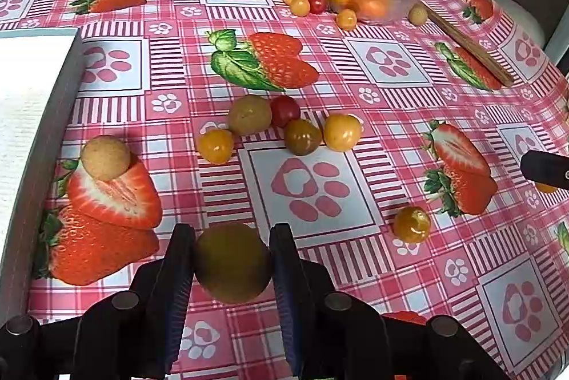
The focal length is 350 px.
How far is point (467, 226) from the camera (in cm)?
19.8
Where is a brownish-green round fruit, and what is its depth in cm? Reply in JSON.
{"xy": [233, 265], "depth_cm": 10.4}
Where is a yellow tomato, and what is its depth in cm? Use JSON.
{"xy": [341, 127], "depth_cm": 21.2}
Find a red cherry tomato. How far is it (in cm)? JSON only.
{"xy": [284, 107], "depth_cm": 22.3}
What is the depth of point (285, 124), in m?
0.223
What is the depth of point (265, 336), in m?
0.148
